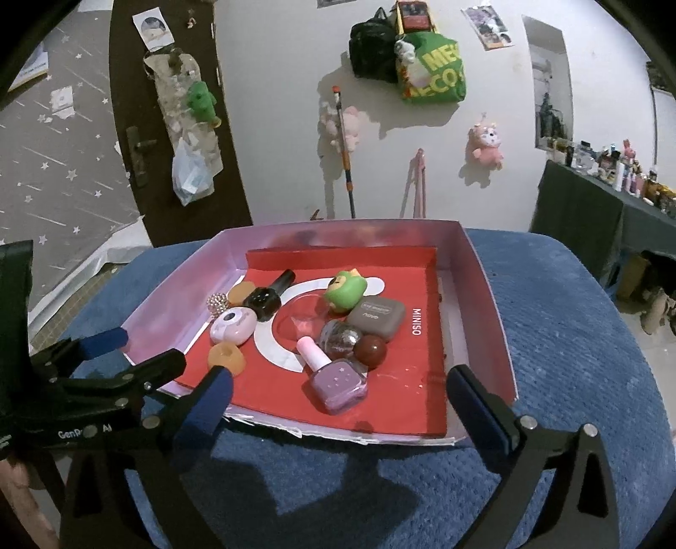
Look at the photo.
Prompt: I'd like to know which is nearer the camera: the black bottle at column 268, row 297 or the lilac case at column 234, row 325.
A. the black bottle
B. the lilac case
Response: B.

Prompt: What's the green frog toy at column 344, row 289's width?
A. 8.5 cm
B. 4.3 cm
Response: B.

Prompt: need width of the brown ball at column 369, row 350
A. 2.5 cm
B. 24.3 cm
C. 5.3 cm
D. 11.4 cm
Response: A.

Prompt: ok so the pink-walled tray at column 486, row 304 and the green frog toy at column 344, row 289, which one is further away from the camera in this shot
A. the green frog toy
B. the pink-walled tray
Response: A.

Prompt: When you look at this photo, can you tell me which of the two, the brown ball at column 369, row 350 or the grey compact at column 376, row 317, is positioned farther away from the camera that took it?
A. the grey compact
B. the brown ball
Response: A.

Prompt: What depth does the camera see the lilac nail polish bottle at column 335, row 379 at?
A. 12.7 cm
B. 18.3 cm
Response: B.

